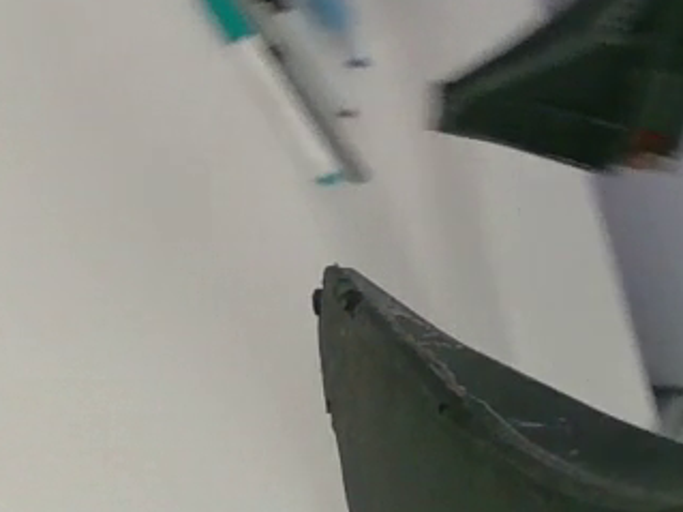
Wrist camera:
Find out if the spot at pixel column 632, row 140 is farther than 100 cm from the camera No
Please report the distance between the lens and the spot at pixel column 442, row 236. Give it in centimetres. Close to 59.8 cm.
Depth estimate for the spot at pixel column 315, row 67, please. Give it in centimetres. Roughly 51.9 cm.
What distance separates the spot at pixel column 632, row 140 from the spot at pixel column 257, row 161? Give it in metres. 0.169 m or so.
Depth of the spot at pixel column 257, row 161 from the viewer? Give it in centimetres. It's about 47.0 cm away.
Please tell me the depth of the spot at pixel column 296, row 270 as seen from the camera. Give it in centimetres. Looks like 48.3 cm.
